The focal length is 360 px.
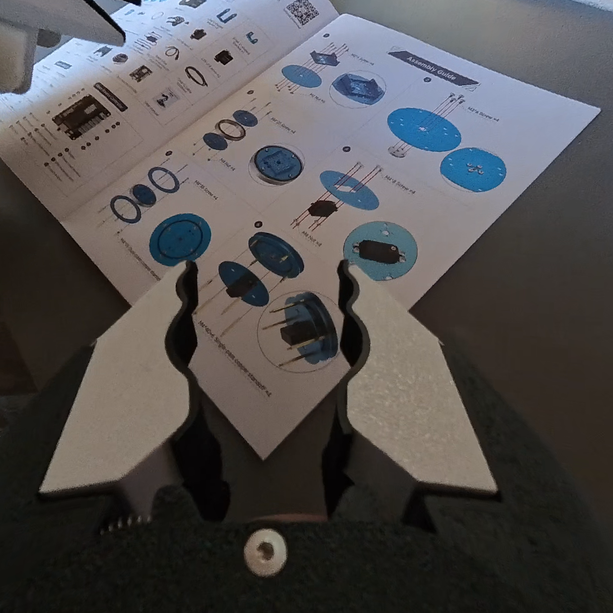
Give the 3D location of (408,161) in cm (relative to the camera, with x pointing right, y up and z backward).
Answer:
(6.2, 9.2, -23.5)

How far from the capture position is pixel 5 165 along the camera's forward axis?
263mm

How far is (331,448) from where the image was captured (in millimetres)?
164

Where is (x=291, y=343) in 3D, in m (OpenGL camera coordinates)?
(-0.009, -0.019, -0.187)

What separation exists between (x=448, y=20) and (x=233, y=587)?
380 millimetres

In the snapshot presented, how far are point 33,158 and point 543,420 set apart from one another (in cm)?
35.0

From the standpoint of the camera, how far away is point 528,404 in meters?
0.17

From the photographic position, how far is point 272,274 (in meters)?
0.21

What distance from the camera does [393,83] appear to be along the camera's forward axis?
26.8 centimetres

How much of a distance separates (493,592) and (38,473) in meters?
0.07

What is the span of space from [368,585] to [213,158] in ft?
0.84

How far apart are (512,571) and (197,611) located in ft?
0.14

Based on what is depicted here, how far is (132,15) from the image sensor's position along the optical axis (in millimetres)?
327

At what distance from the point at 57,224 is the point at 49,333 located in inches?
3.27

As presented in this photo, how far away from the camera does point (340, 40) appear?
0.29 m

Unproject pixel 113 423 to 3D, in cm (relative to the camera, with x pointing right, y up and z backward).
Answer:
(-3.9, -2.3, -6.9)

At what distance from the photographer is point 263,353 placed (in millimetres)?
186

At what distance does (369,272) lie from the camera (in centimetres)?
20.3
